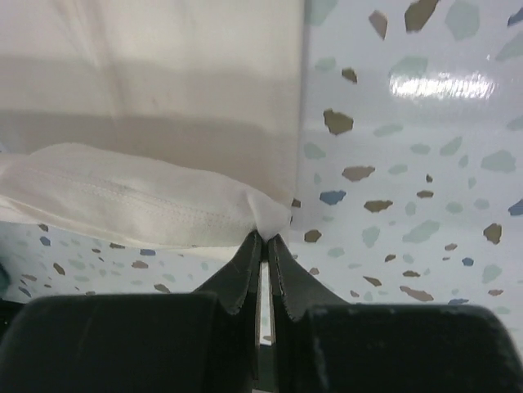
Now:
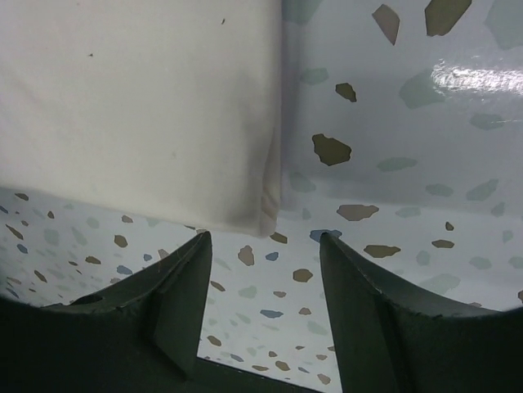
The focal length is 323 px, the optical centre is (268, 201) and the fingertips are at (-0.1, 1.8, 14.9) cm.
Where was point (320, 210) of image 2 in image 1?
[329, 173]
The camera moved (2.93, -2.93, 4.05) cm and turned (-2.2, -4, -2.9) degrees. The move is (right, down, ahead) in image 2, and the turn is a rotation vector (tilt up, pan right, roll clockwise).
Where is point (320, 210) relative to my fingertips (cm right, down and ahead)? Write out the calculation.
Match in image 1: (329, 173)
Lens distortion: small
Without the rotation = (329, 173) rotated by (2.2, 4, 2.9) degrees = (355, 164)
Disparity in y = 164 - 210 = -46 px
Pixels from centre = 164 - 201 = -37 px
Depth = (focal length * move down - pixels from centre * move ahead) / disparity = (323 * (-2.93) - (-37) * 4.05) / (-46) = (-946.39 - (-149.85)) / (-46) = -796.54 / (-46) = 17.3 cm
Right of the camera = (x - centre x) * depth / focal length = (320 - 268) * 17.3 / 323 = 2.8 cm
Down from the camera = (y - centre y) * depth / focal length = (210 - 201) * 17.3 / 323 = 0.5 cm
Offset = (right, down, depth) - fingertips = (2.8, 0.5, 17.3) - (-0.1, 1.8, 14.9) = (2.9, -1.3, 2.4) cm
Between the fingers? no
